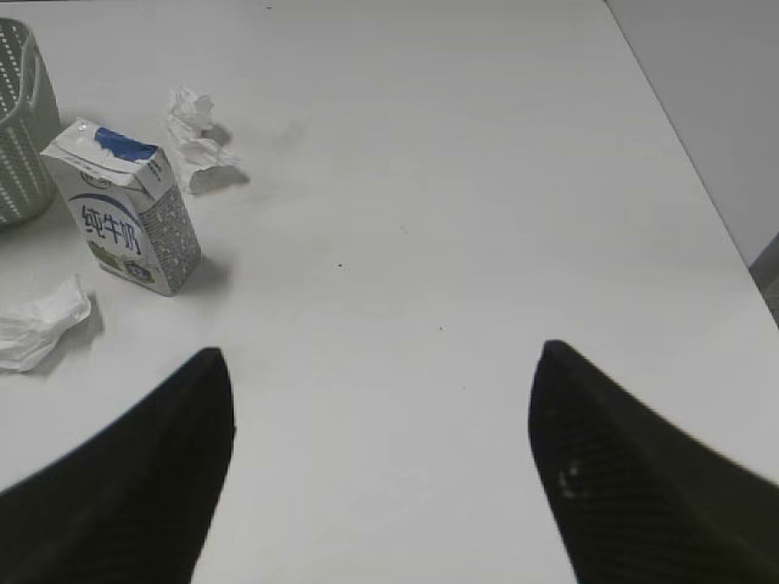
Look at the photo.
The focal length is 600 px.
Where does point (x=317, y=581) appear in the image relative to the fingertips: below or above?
below
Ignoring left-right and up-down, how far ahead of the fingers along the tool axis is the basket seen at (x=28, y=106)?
about 35.1 cm
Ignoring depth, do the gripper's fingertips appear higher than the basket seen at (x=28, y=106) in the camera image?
no
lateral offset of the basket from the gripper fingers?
left: 25.1 cm
